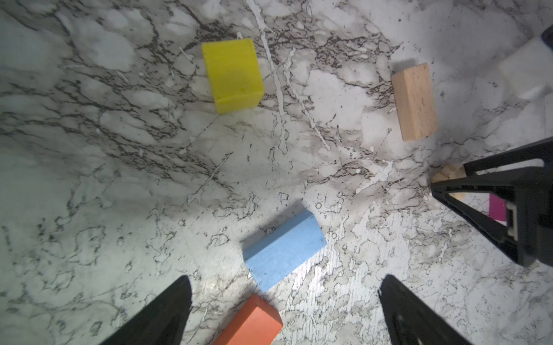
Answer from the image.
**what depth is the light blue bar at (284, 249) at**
5.7 in

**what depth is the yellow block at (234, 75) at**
4.4 in

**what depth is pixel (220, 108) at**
4.8 in

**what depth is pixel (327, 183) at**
6.6 in

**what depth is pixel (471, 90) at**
8.3 in

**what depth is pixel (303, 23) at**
6.0 in

